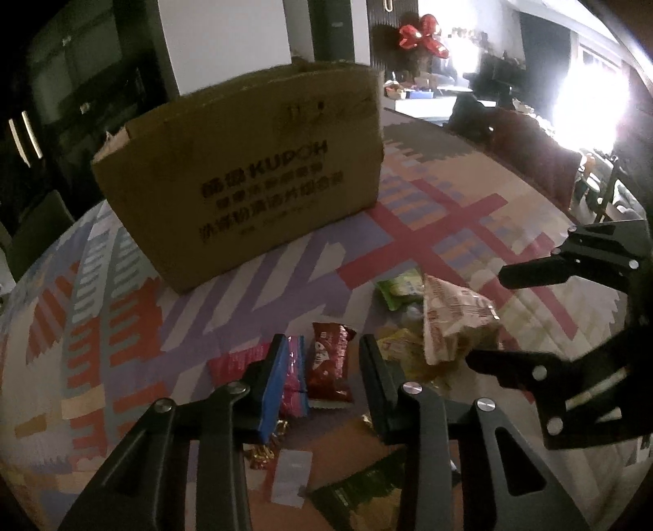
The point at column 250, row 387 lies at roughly 8cm from the camera.
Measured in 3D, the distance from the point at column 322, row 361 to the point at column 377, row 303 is 7cm.
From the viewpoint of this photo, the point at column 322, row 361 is 15cm away.
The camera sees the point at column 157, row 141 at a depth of 11cm.
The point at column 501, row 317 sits 17cm from the camera.
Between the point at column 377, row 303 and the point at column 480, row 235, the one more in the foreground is the point at column 377, row 303.
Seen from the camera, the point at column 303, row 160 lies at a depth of 18cm.
